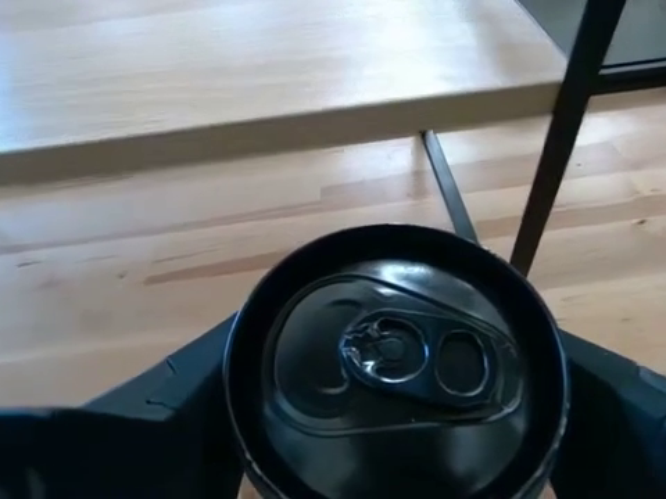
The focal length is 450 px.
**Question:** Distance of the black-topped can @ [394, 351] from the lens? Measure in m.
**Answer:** 0.080 m.

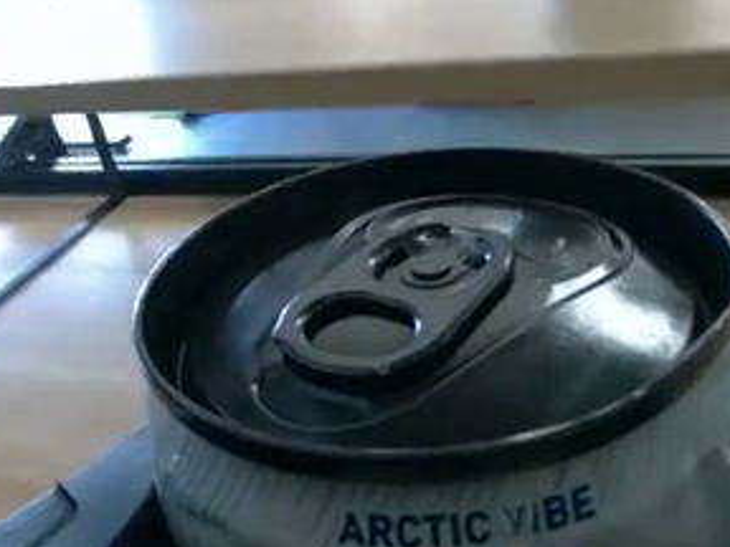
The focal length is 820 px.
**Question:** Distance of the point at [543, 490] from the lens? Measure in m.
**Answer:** 0.063 m.

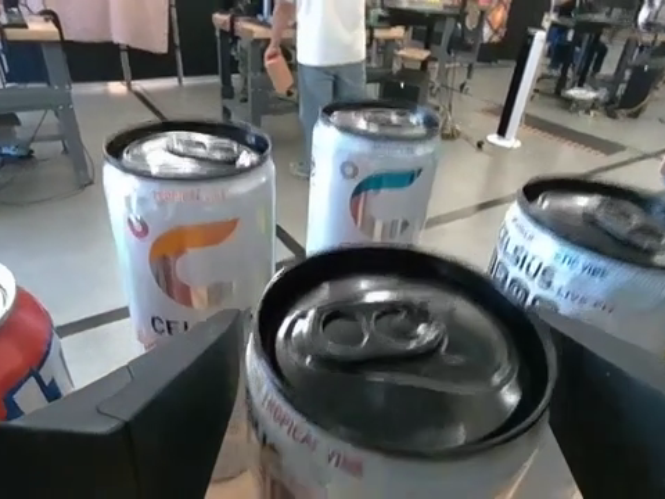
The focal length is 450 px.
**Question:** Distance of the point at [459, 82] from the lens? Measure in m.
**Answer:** 5.346 m.

